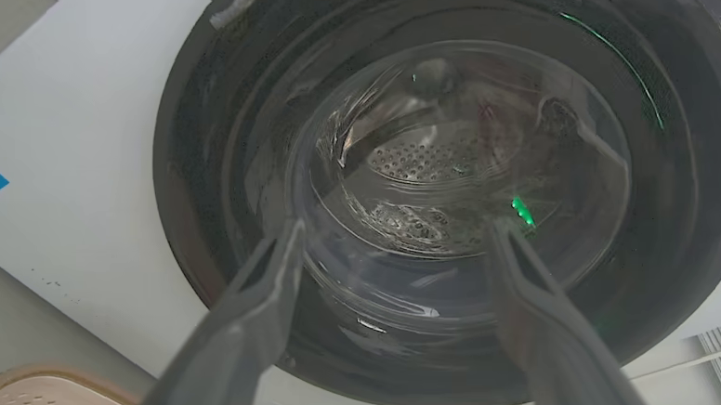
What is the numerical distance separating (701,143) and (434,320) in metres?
0.307

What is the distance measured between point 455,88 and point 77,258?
0.429m

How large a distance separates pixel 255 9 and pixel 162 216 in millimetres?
199

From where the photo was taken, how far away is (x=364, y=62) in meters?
0.345

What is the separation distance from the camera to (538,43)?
1.057 ft

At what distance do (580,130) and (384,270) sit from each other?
0.834 ft

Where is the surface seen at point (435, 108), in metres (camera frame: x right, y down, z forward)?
(0.067, -0.085, 0.408)

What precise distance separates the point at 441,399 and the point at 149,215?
0.365m

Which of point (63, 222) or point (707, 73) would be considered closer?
point (707, 73)

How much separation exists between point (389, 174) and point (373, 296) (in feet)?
0.456

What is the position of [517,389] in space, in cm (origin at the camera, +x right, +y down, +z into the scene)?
(17.4, 20.8, 49.2)

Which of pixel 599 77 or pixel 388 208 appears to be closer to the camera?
pixel 599 77

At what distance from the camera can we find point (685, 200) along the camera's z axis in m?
0.353

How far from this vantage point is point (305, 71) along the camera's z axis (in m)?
0.341

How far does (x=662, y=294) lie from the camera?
400 mm

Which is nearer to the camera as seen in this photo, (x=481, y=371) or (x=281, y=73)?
(x=281, y=73)

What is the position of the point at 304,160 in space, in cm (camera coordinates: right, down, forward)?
(-4.9, -3.7, 41.2)

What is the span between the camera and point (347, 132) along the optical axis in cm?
42.1

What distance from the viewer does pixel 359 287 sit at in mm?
497

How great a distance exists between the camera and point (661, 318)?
41.1cm

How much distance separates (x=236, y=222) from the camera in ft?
1.373
